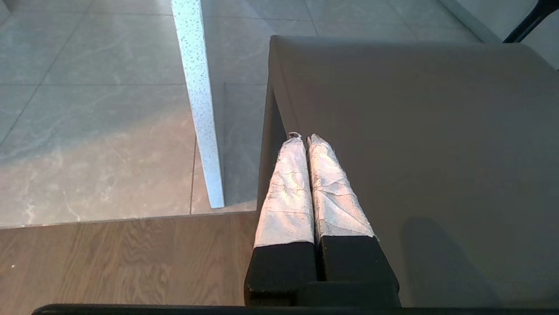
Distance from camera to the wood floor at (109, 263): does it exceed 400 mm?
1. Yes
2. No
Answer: 1.
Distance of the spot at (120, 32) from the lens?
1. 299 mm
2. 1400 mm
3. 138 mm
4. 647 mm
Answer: 2.
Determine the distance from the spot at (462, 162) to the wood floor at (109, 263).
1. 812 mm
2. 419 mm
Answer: 1.
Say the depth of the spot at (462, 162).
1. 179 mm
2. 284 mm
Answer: 2.
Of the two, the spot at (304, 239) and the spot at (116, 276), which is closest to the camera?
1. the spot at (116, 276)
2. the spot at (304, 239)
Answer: 2.
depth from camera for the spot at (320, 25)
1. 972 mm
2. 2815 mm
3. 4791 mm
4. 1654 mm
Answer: 4.
